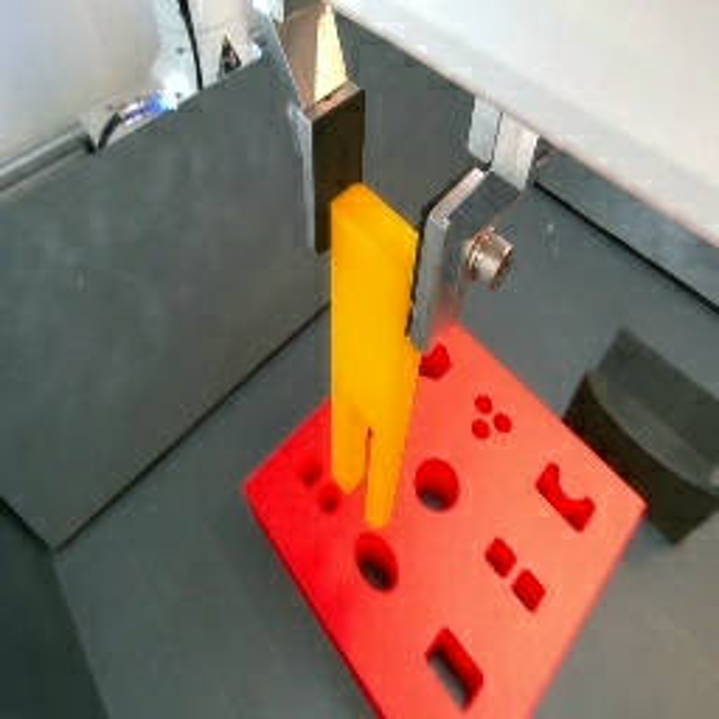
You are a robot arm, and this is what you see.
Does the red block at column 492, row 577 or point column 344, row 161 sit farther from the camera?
I'd go with the red block at column 492, row 577.
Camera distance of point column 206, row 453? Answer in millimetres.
Estimated at 440 millimetres.
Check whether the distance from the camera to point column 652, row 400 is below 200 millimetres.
No.
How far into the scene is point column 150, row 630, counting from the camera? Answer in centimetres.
Around 36.5 centimetres.
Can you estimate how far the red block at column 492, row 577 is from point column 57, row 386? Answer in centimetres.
The distance is about 38.3 centimetres.
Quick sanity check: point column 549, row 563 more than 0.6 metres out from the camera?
No.
